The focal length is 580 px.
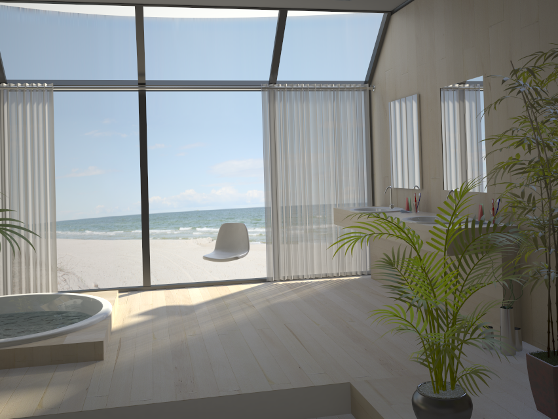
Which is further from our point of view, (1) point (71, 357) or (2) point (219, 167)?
(2) point (219, 167)

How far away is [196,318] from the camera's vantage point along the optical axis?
4.83m

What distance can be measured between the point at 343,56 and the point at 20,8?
28.4 feet

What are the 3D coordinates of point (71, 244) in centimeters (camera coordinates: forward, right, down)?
(1537, -547, 92)

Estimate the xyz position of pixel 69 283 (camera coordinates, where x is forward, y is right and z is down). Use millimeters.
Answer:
(15411, -5520, 1934)

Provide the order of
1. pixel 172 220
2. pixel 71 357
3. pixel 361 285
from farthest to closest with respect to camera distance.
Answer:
pixel 172 220 > pixel 361 285 > pixel 71 357

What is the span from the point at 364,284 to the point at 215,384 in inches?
115

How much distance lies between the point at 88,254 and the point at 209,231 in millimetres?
3281

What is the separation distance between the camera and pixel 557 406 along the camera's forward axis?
2753mm

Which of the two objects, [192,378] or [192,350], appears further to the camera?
[192,350]

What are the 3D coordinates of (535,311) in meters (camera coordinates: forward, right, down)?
(3.84, 1.66, 0.65)

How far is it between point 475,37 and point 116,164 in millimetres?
12838

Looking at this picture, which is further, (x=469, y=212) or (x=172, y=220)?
(x=172, y=220)

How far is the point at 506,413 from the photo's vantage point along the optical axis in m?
2.88

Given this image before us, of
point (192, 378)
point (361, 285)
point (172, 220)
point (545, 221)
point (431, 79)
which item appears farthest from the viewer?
point (172, 220)

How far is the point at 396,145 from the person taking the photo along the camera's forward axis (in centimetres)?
574

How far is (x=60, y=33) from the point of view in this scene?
49.0ft

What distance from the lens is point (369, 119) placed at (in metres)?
6.40

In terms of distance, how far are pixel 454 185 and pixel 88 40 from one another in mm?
13096

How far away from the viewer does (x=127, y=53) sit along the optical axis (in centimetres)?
1558

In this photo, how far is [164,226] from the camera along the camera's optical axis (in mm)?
16135

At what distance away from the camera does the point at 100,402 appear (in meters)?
3.13

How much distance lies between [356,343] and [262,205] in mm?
12479
